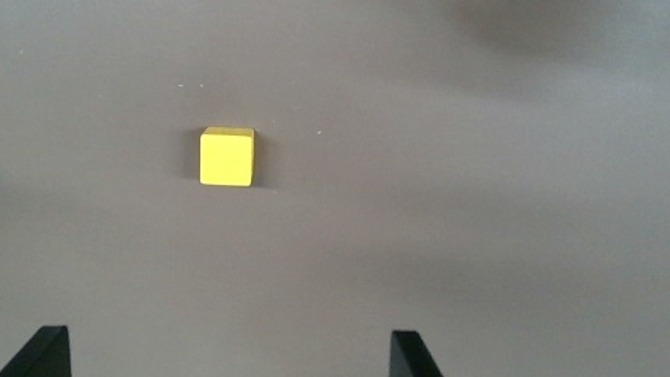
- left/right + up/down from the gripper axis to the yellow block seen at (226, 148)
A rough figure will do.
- Move 29 mm left and 14 mm up to align with the yellow block seen at (226, 148).
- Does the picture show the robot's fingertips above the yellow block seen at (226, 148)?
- Nope.
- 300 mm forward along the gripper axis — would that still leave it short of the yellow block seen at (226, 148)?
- yep
